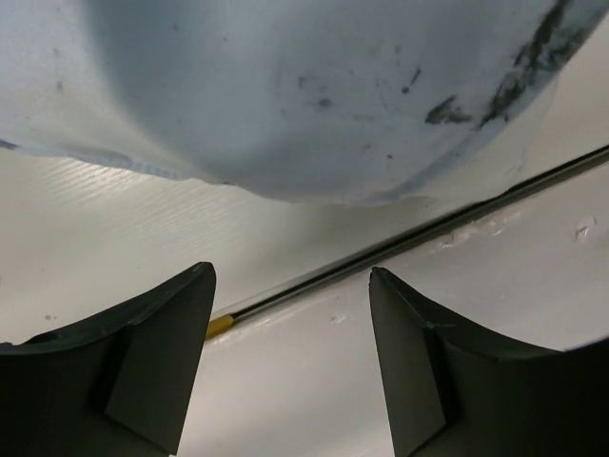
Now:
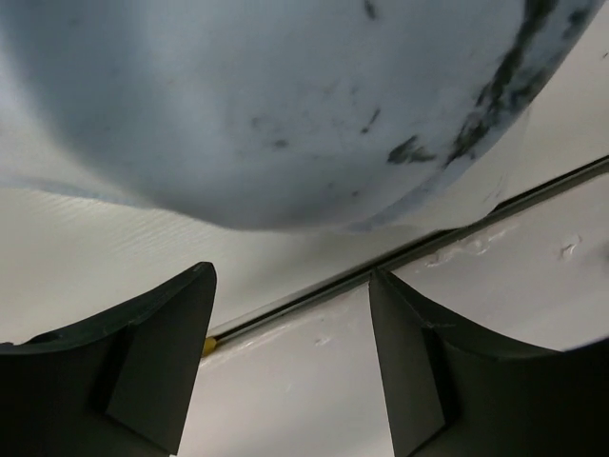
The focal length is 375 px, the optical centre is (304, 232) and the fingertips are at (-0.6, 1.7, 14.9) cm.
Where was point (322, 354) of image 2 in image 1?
[337, 332]
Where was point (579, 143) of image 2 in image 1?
[593, 127]
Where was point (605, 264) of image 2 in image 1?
out of view
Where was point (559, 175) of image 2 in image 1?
[572, 159]
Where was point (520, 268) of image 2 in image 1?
[535, 250]
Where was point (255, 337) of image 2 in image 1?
[271, 314]
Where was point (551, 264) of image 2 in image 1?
[565, 247]
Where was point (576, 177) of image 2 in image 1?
[590, 161]
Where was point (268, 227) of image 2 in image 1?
[301, 195]
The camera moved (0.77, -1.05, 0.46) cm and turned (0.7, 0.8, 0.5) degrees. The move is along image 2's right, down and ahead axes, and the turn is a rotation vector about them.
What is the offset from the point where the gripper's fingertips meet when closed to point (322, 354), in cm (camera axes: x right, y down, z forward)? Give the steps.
In image 1: (337, 332)
Lens distortion: small
Without the rotation = (337, 332) rotated by (-0.7, -0.8, -0.5) degrees = (333, 337)
Disparity in y = 337 − 354 = -17 px
Pixels from centre = 337 − 232 = 105 px
Depth = (focal length × move down − pixels from centre × move ahead) ÷ disparity = (375 × (-1.05) − 105 × 0.46) ÷ (-17) = (-393.75 − 48.3) ÷ (-17) = -442.05 ÷ (-17) = 26.0 cm
Right of the camera = (x − centre x) × depth ÷ focal length = (322 − 304) × 26.0 ÷ 375 = 1.2 cm
Down from the camera = (y − centre y) × depth ÷ focal length = (354 − 232) × 26.0 ÷ 375 = 8.5 cm
Offset = (right, down, depth) − fingertips = (1.2, 8.5, 26.0) − (-0.6, 1.7, 14.9) = (1.8, 6.8, 11.1) cm
Between the fingers? no
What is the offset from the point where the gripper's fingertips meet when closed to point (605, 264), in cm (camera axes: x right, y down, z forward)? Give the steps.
In image 1: out of view, so can't triangulate
Depth by eye ≈ 25.4 cm
Right of the camera ≈ 20.7 cm
Down from the camera ≈ 2.2 cm
Offset = (right, down, depth) − fingertips = (20.7, 2.2, 25.4) − (-0.6, 1.7, 14.9) = (21.3, 0.5, 10.5) cm
Between the fingers? no
